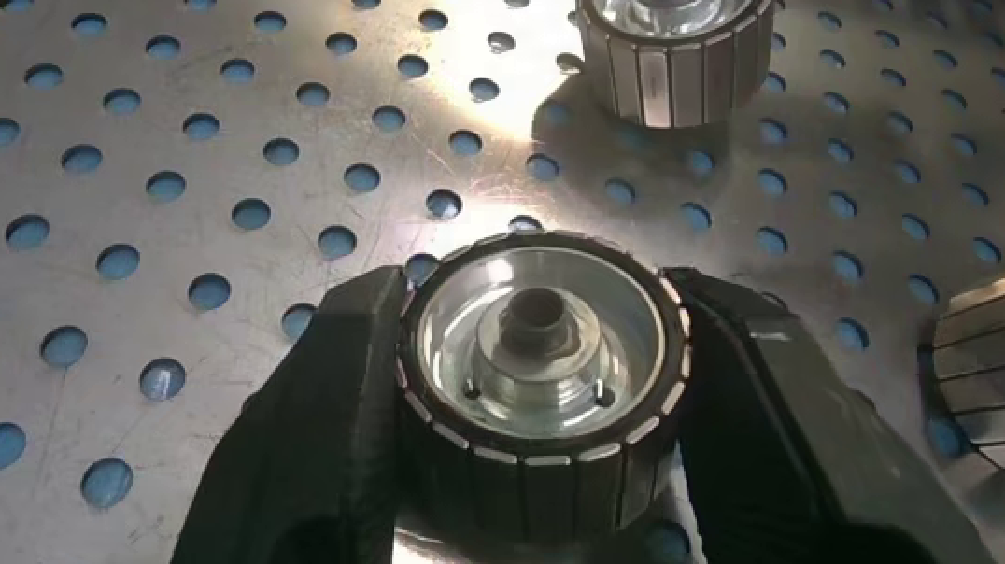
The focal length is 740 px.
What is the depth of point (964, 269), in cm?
13.8
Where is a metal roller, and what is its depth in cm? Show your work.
Position in the image: (675, 0)
Edges: (580, 26), (772, 26)
Apparent span = 772 - 580 = 192 px
Actual span ~ 3.4 cm
Depth = focal length * actual span / apparent span = 740 * 3.4 / 192 = 13.1 cm
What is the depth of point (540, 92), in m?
0.15
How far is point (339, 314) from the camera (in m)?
0.09
